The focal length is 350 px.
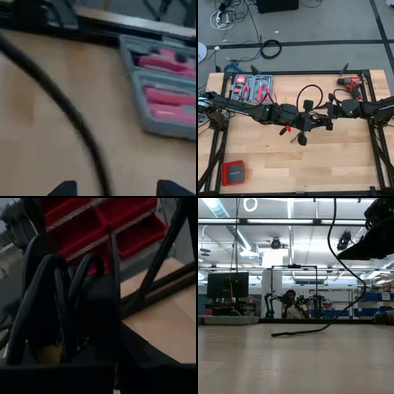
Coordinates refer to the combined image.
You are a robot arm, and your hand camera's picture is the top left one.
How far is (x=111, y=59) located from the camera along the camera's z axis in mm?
580

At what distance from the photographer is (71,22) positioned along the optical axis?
1.971 feet

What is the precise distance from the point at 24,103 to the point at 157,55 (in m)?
0.265

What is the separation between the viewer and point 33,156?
344 millimetres

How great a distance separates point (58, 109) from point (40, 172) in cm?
11.0

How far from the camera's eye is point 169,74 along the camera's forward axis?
0.530m

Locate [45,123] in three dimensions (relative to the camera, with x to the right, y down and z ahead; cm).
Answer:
(-5.9, 2.9, 39.4)

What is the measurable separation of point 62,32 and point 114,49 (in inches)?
3.67

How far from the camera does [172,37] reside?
2.277 feet

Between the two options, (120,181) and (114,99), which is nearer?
(120,181)

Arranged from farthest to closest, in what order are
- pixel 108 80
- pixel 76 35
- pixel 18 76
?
pixel 76 35 → pixel 108 80 → pixel 18 76

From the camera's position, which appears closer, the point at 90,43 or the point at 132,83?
the point at 132,83

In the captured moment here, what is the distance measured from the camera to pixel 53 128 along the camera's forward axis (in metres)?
0.390

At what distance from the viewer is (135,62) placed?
552 millimetres

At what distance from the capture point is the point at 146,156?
38.8cm

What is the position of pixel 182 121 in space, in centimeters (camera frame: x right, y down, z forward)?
(10.0, 2.9, 42.7)

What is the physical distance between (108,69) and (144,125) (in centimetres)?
15.1
